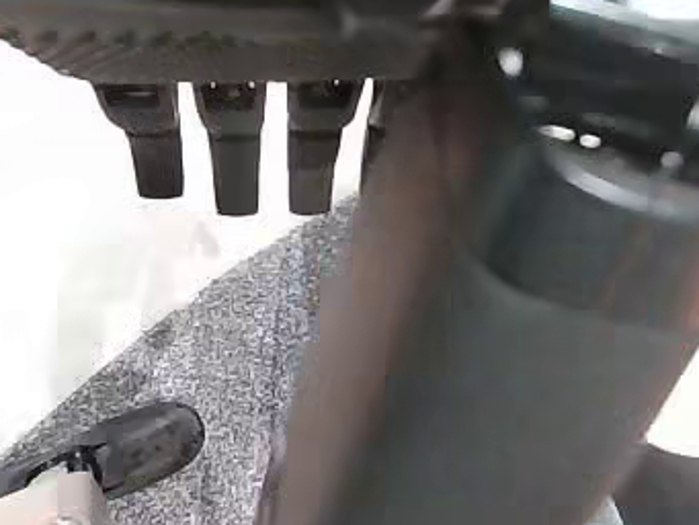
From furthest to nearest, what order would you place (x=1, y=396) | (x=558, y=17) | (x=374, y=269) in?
(x=1, y=396) > (x=374, y=269) > (x=558, y=17)

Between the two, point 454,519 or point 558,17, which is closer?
point 558,17

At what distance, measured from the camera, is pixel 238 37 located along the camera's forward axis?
64mm

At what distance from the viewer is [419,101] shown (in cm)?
7.1

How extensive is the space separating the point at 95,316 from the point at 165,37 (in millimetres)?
617

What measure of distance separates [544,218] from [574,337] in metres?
0.01

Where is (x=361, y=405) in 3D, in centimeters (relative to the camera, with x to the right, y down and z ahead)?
(0.1, 1.8, 7.7)

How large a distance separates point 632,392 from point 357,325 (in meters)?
0.03

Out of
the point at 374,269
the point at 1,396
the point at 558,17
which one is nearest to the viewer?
the point at 558,17

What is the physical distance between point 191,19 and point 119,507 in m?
0.63

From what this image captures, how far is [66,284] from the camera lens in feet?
2.05

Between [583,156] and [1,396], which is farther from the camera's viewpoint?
[1,396]

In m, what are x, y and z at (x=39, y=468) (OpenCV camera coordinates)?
(-0.291, 0.194, 0.562)

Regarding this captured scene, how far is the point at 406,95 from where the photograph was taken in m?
0.08

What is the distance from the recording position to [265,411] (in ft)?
2.19

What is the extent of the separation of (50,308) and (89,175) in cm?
14.9

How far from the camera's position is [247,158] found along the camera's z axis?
174 mm

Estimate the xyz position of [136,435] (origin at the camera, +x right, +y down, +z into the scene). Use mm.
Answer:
(-205, 167, 581)

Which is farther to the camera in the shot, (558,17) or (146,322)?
(146,322)

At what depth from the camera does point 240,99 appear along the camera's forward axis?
5.71 inches

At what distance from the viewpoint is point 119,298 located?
638 millimetres

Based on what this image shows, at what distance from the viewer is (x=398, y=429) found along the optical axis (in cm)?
7.4

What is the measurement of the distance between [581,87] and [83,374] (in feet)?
2.11
